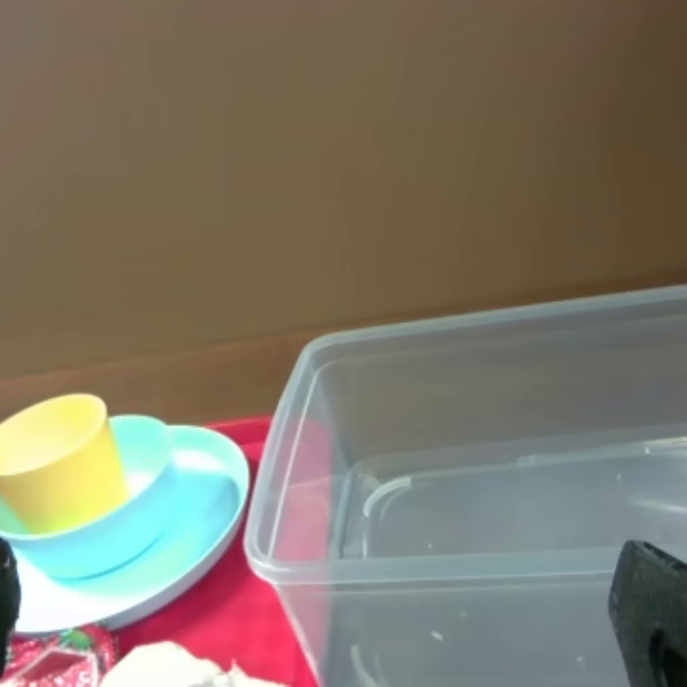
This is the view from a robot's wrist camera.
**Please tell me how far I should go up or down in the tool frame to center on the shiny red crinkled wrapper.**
down 0.198 m

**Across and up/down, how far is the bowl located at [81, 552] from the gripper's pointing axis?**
left 0.132 m, down 0.180 m

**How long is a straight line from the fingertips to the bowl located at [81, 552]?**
about 0.295 m

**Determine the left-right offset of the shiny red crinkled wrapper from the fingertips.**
left 0.123 m

